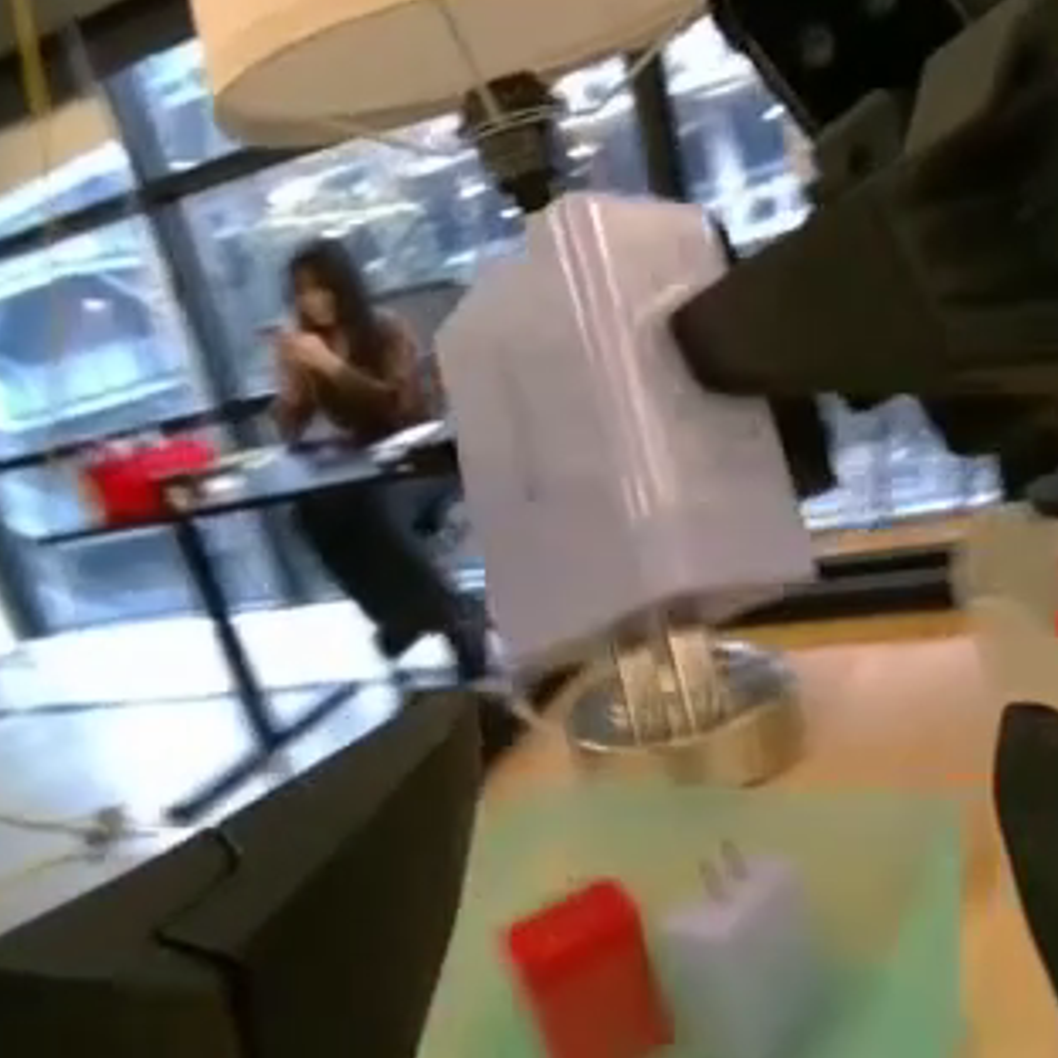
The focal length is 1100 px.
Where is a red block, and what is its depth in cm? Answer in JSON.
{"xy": [578, 951], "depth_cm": 37.0}
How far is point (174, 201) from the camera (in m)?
3.71
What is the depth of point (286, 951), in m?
0.07
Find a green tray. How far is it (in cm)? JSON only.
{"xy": [873, 846], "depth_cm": 38.4}
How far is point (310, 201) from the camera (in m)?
3.59
